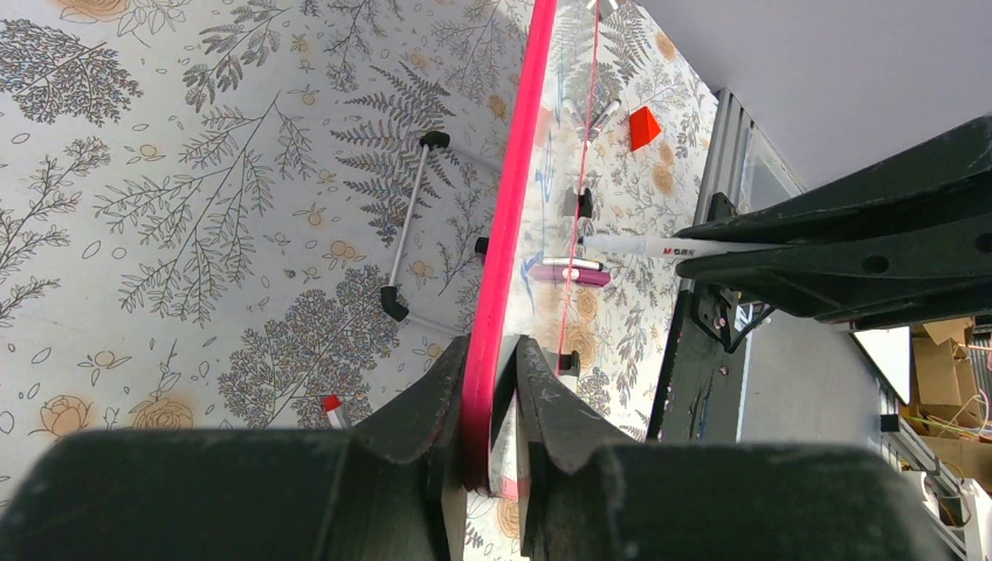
Prompt: If y coordinates were measured upward from the bottom edge of the photo, which of the metal rod seen at [425, 152] or the marker seen at [669, 248] would have the larger y?
1: the marker
2: the metal rod
Response: 2

Prompt: Looking through the back of a transparency of this image, is the marker seen at [669, 248] on the right or left of the metal rod seen at [425, 152]?
1: right
2: left
Response: 2

Prompt: Filling the blank in 'the marker seen at [669, 248] is to the ___ of the metal rod seen at [425, 152]', which word makes it false, left or right?
1: right
2: left
Response: 2

Prompt: If the camera faces along -z, as in OpenGL, which would have the larger z coordinate, the metal rod seen at [425, 152] or the marker seen at [669, 248]?
1: the metal rod
2: the marker
Response: 2

Prompt: If someone viewed this photo upside down, would the marker seen at [669, 248] look lower than the metal rod seen at [425, 152] to them?
1: yes
2: no
Response: 2

